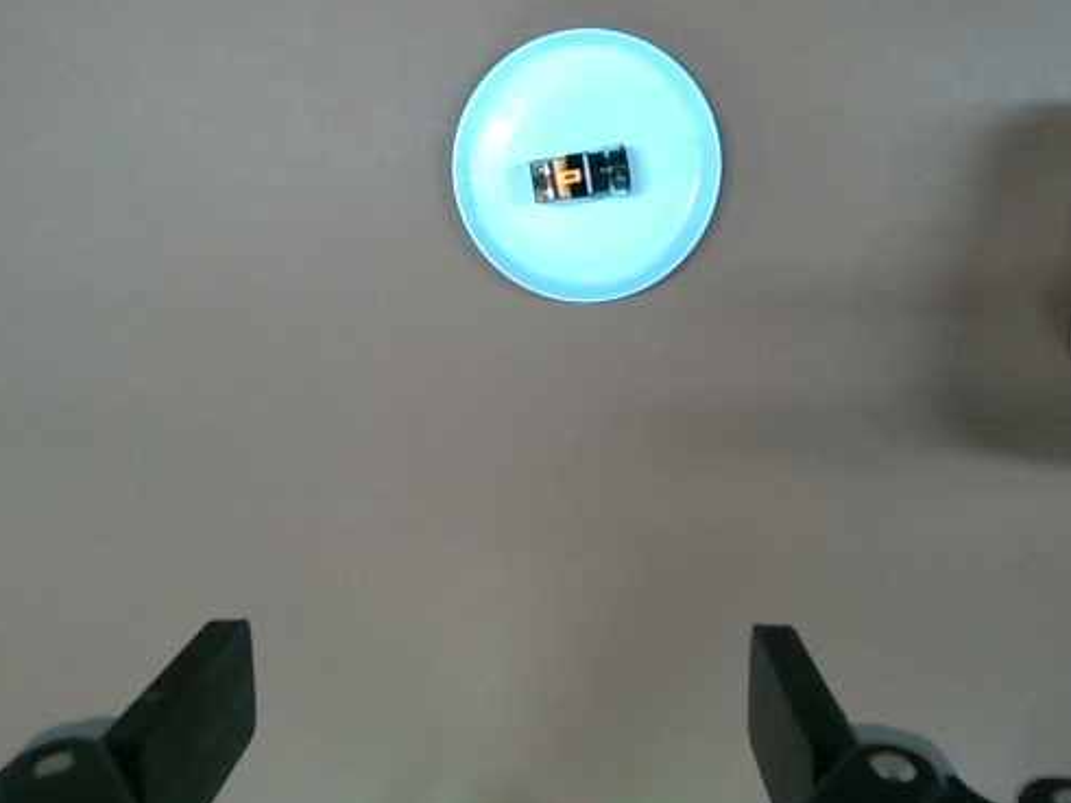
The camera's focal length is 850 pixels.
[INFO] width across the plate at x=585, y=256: 18.6 cm.
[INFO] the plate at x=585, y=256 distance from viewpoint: 60.7 cm.
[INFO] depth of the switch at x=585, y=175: 56.7 cm.
